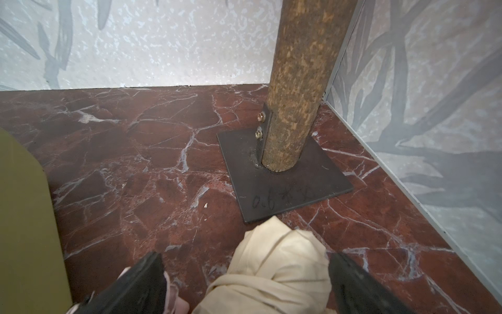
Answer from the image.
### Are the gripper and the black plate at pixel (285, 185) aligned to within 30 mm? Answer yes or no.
no

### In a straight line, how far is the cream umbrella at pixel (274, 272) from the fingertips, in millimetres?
I'd put it at 24 mm.

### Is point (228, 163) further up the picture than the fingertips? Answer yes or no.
Yes.

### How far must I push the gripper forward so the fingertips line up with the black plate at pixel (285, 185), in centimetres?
Close to 11.9 cm.

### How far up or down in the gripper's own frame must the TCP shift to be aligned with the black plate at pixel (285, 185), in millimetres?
You'd move 37 mm down.

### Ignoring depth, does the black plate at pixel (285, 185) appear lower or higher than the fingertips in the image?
The black plate at pixel (285, 185) is higher in the image.

